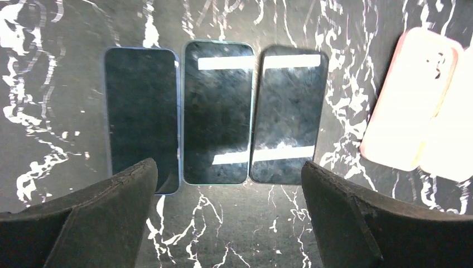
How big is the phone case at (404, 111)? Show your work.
Physical size ≈ 15.7 cm
Opposite edges: (384, 164), (435, 33)
Apparent size = √((435 - 384)² + (164 - 33)²) = 141 px
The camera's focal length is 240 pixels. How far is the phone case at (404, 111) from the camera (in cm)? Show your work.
Distance from the camera = focal length × physical size / apparent size = 240 × 15.7 / 141 = 26.7 cm
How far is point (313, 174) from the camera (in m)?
0.128
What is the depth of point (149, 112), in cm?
24.0
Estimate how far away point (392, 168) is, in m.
0.292
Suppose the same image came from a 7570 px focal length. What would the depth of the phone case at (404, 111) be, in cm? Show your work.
Distance from the camera = focal length × physical size / apparent size = 7570 × 15.7 / 141 = 842.9 cm
